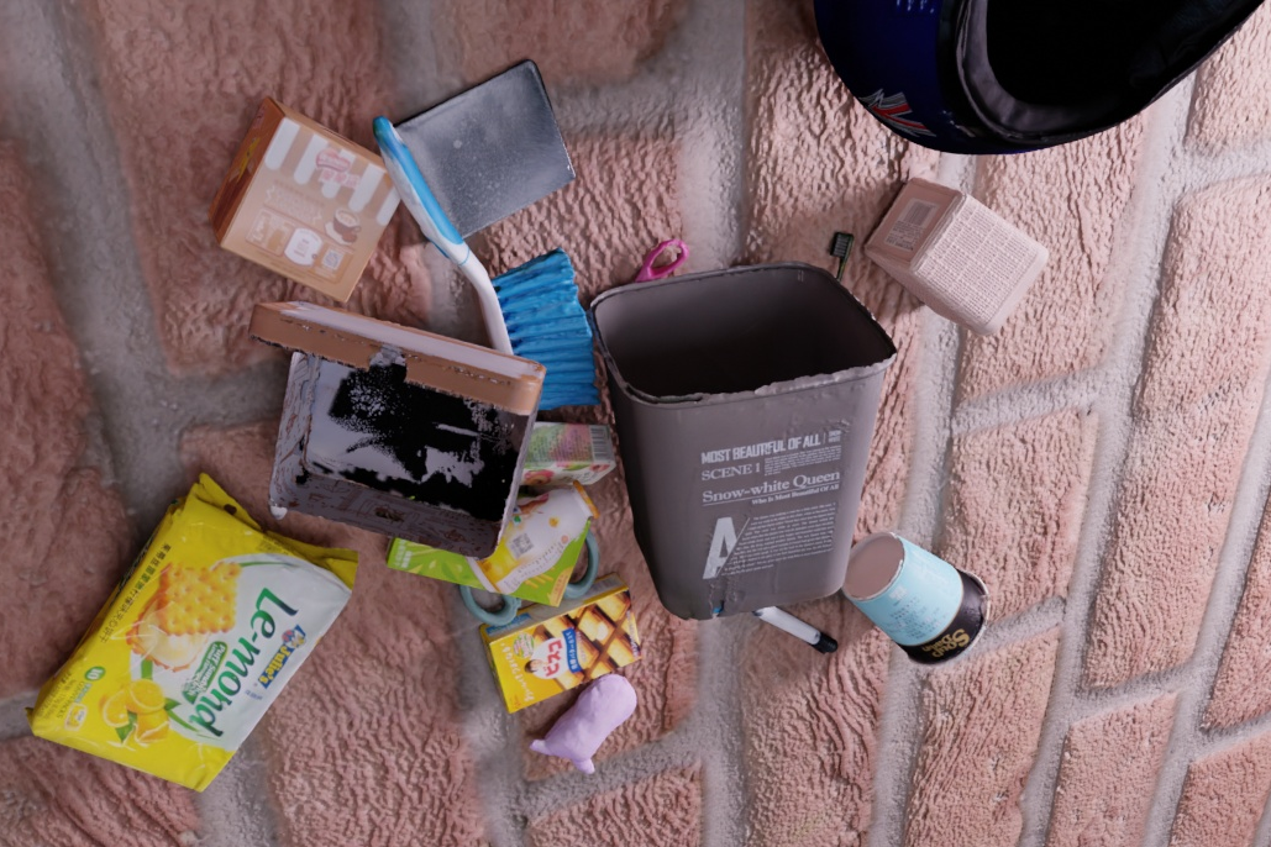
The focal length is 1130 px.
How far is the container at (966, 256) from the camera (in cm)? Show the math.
Opposite edges: (888, 209), (1020, 301)
Actual size across the line of sight ≈ 13.8 cm
Apparent size = √((1020 - 888)² + (301 - 209)²) = 161 px
Depth = focal length × actual size / apparent size = 1130 × 13.8 / 161 = 96.9 cm
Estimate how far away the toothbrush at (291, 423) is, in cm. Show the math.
Opposite edges: (303, 352), (279, 519)
Actual size across the line of sight ≈ 12.8 cm
Apparent size = √((303 - 279)² + (519 - 352)²) = 169 px
Depth = focal length × actual size / apparent size = 1130 × 12.8 / 169 = 85.6 cm
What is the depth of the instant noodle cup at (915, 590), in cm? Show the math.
Opposite edges: (848, 561), (981, 633)
Actual size across the line of sight ≈ 15.2 cm
Apparent size = √((981 - 848)² + (633 - 561)²) = 151 px
Depth = focal length × actual size / apparent size = 1130 × 15.2 / 151 = 113.7 cm
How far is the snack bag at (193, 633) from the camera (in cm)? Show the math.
Opposite edges: (34, 733), (356, 555)
Actual size across the line of sight ≈ 28.7 cm
Apparent size = √((356 - 34)² + (733 - 555)²) = 368 px
Depth = focal length × actual size / apparent size = 1130 × 28.7 / 368 = 88.1 cm
